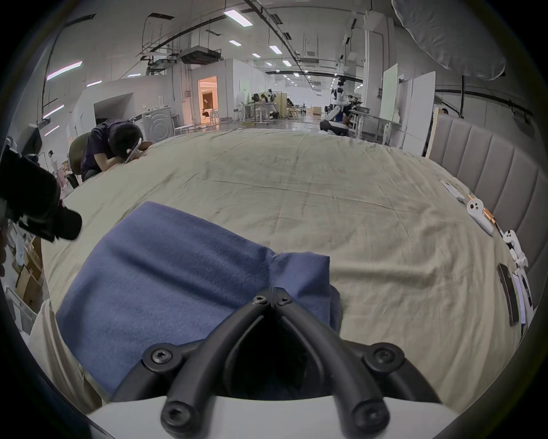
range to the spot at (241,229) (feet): 0.6
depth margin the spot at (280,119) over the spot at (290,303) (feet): 18.2
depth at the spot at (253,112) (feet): 17.4
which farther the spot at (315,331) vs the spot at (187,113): spot at (187,113)
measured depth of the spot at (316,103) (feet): 17.1
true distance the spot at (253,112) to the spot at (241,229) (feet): 21.6
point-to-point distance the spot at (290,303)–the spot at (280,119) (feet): 22.4
